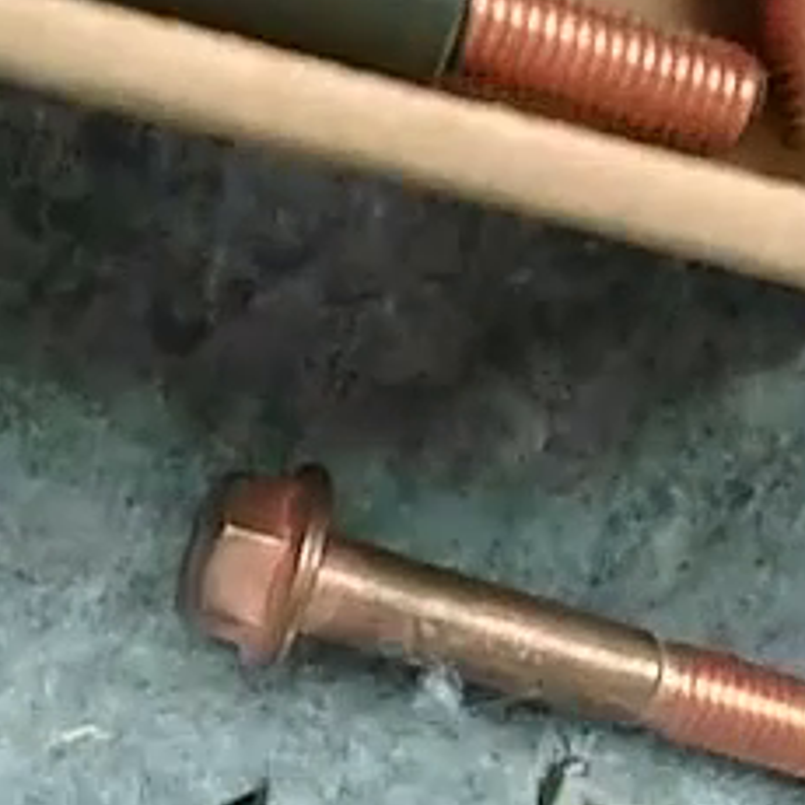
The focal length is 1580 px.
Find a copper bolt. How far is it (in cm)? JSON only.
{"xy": [271, 575], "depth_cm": 13.9}
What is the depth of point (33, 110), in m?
0.14
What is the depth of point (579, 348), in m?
0.15
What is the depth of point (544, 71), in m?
0.13
